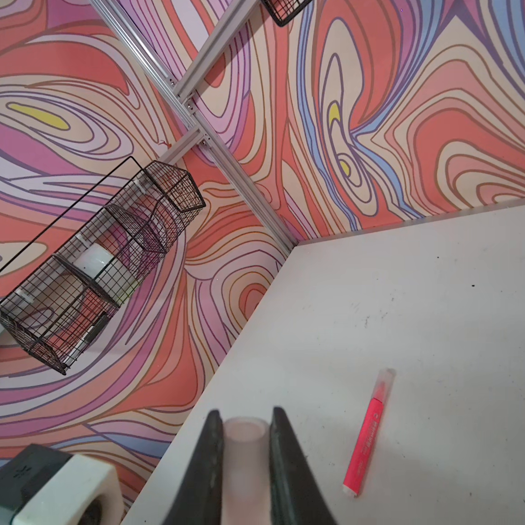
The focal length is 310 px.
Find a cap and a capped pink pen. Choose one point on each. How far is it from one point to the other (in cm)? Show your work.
Cap: pixel (245, 452), depth ≈ 7.5 cm
Capped pink pen: pixel (369, 436), depth ≈ 34.9 cm
Gap across the image ≈ 20.9 cm
Depth gap = 34.9 − 7.5 = 27.4 cm
Distance = √(gap across the image² + depth gap²) = √(20.9² + 27.4²) = 34.5 cm
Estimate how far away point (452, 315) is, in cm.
39.0
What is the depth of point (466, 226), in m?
0.48
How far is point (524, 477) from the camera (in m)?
0.25
